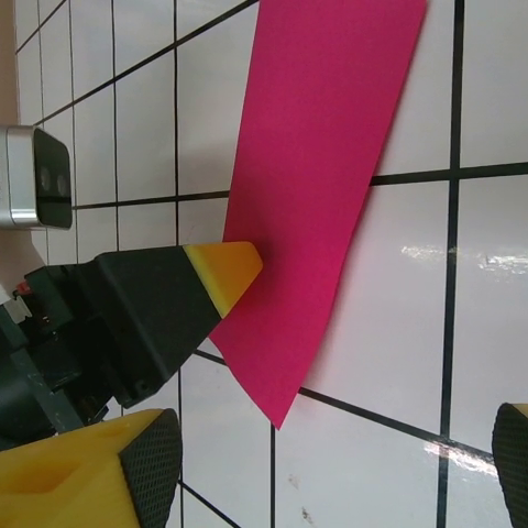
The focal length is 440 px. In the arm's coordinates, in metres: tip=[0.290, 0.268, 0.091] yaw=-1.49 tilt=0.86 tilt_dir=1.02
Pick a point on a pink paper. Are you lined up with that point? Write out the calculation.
Pink paper: at (329, 66)
Spot straight below the gripper: (492, 365)
Offset right in the image ≈ -0.068 m
Offset up in the image ≈ 0.124 m
Image right, in the arm's axes = (cos(yaw), sin(yaw)) = (cos(-1.49), sin(-1.49)) = (0.081, -0.997)
Image up, in the arm's axes = (-sin(yaw), cos(yaw)) = (0.997, 0.081)
Move = offset right × image right + offset up × image up = -0.068 × (0.081, -0.997) + 0.124 × (0.997, 0.081) = (0.118, 0.078) m
New position = tip + move = (0.290, 0.268) + (0.118, 0.078) = (0.408, 0.346) m
Distance to move = √(0.118² + 0.078²) = 0.141 m
Lined up (within 0.02 m)? 0.141 ≥ 0.02, so no
